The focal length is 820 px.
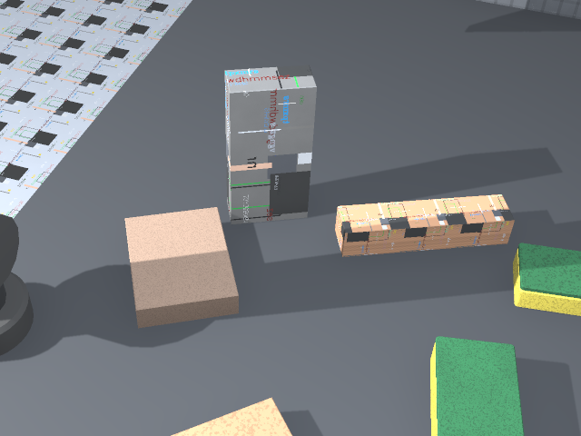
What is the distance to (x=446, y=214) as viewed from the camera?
34.52 inches

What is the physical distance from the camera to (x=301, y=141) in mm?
841

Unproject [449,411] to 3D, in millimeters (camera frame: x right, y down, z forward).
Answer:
(135, 164, 699)

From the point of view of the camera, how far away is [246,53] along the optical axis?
1.16m

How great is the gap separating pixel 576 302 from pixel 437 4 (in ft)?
2.06

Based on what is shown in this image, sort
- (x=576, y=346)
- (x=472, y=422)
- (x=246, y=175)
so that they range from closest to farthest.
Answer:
(x=472, y=422) < (x=576, y=346) < (x=246, y=175)

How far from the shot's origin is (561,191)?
96.9cm

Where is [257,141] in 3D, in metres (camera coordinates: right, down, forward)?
(-0.033, -0.077, 0.831)

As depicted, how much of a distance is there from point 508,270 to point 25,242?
1.683 feet

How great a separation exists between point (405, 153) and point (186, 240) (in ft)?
1.03

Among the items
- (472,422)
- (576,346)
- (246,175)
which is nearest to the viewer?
(472,422)

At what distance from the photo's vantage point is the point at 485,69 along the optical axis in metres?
1.15

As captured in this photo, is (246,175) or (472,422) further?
(246,175)

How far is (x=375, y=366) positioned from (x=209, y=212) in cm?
24.4

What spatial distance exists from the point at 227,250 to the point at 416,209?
0.681 feet

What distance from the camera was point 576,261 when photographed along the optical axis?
2.762 feet

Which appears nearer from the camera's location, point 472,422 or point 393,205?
point 472,422

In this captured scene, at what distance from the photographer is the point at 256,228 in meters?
0.90

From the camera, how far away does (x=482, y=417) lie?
2.282ft

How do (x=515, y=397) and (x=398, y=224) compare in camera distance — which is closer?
(x=515, y=397)

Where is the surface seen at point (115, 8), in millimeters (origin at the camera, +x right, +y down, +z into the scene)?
(-622, -745, 2932)

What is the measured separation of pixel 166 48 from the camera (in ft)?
3.80

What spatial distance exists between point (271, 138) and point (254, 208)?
0.314 feet
